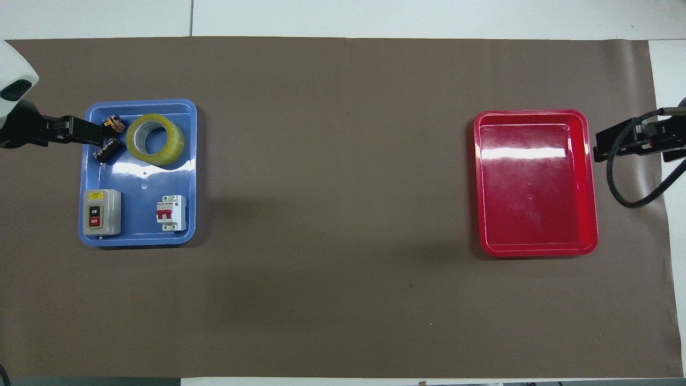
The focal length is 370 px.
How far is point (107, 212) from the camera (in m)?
0.804
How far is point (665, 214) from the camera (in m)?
0.847
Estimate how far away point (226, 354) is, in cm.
81.5
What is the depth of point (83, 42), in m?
0.908
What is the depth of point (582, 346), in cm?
81.7
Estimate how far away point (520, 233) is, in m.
0.841
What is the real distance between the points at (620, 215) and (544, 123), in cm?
27.4
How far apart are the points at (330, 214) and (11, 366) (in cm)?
77.7
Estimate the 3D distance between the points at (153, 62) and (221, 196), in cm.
36.9
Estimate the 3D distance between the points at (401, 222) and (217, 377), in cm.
53.7
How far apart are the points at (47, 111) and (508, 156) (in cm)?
110.7
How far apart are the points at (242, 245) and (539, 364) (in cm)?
71.8
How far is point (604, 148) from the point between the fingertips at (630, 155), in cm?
9.3
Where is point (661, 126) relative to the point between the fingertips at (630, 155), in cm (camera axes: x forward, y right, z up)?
-9.3, -3.9, 2.1
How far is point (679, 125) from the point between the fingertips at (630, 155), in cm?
12.6
